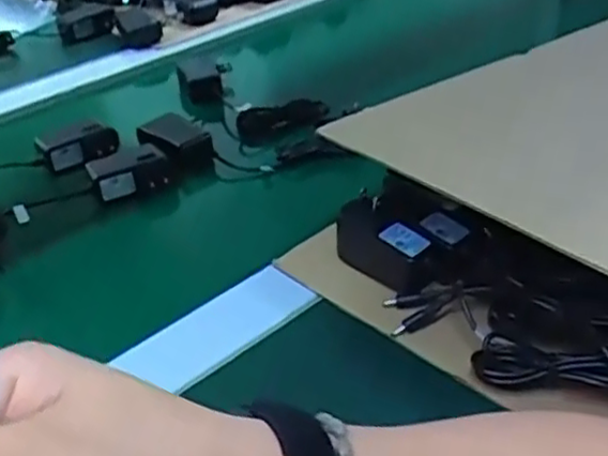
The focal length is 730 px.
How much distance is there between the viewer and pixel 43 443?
18.1cm

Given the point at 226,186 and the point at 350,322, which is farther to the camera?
the point at 226,186

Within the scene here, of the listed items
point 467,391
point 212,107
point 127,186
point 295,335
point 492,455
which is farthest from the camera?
point 212,107

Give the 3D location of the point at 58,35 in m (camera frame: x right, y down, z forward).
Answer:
(-0.319, -0.250, 0.938)

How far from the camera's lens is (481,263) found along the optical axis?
0.491 metres

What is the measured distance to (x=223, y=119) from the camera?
2.623ft

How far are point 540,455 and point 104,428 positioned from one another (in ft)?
0.573

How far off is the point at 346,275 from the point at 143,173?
0.725ft

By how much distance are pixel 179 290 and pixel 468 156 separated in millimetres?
335

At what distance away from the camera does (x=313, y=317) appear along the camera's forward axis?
49.3 cm

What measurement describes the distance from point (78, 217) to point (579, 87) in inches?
22.82

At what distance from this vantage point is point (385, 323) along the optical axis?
0.490m

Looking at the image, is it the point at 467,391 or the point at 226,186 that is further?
the point at 226,186

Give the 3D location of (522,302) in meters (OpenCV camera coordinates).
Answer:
(0.135, 0.046, 0.460)

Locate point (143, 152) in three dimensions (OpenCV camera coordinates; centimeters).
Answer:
(-14.5, -6.9, 66.0)

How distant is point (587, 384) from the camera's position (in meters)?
0.422

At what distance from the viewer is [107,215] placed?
64.1 cm

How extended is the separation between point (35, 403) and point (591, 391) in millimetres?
330

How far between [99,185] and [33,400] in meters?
0.453

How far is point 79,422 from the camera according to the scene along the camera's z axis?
19.0 cm

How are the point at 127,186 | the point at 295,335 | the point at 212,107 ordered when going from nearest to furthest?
the point at 295,335 < the point at 127,186 < the point at 212,107

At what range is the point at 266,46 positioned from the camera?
1069 mm

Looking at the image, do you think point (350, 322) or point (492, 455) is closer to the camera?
point (492, 455)
